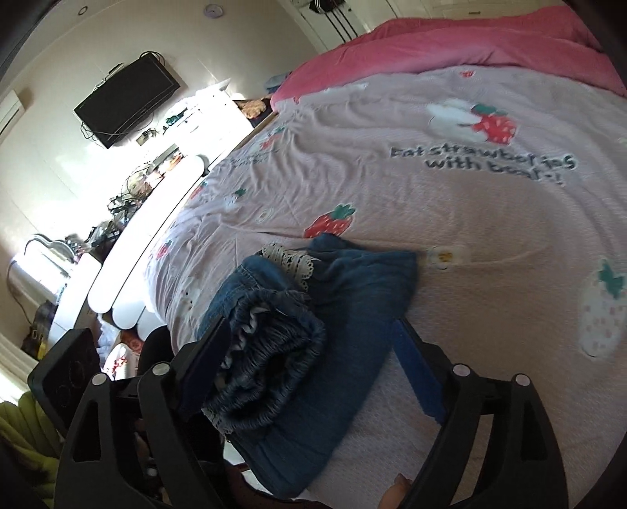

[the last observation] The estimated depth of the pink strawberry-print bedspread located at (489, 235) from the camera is 16.2 centimeters.
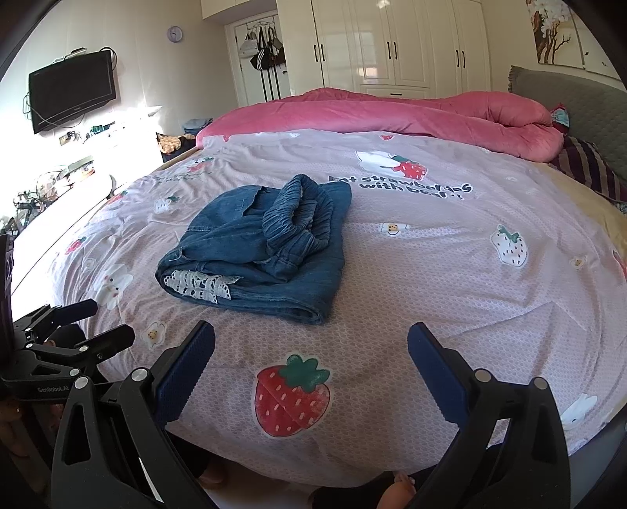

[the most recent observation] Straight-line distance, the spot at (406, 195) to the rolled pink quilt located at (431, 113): 52.3 centimeters.
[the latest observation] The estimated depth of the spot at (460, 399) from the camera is 5.6 centimeters.
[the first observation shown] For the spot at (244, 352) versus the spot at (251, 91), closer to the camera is the spot at (244, 352).
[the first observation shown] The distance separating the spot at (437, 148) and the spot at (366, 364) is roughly 27.3 centimeters.
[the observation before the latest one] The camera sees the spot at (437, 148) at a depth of 25.9 centimeters.
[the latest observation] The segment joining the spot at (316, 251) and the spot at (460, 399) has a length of 18.2 centimeters.
